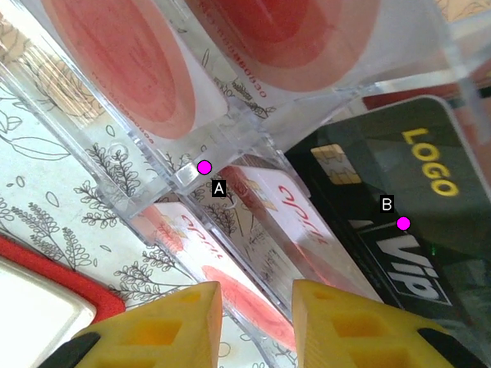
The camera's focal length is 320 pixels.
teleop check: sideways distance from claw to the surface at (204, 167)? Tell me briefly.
Best guess: 1.5 centimeters to the left.
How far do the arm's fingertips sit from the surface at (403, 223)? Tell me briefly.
4.6 centimeters, roughly.
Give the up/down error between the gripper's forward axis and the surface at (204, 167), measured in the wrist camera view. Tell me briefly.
You need 3.6 centimeters up.
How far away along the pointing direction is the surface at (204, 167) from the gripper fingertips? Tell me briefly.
1.1 centimeters more.
